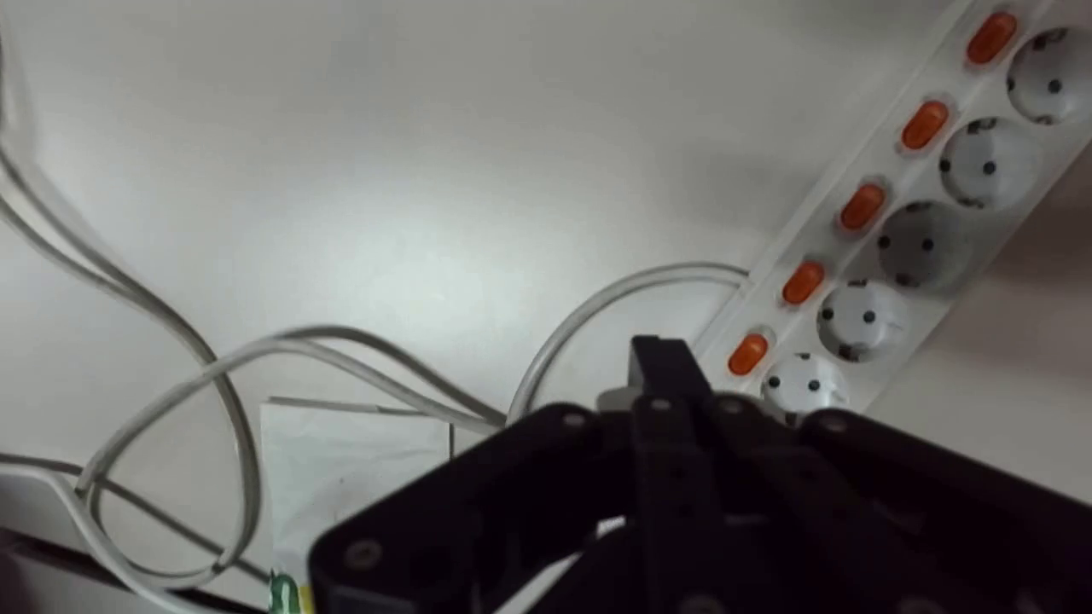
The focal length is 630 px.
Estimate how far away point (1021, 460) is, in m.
0.330
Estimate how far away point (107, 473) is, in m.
0.432
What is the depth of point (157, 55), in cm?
36.8
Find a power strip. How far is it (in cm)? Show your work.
Position in the image: (908, 218)
Edges: (852, 153), (985, 264)
Apparent span = sqrt((985 - 852)^2 + (264 - 153)^2) = 173 px
Physical span: about 7.7 cm
Depth = focal length * physical span / apparent span = 630 * 7.7 / 173 = 28.0 cm
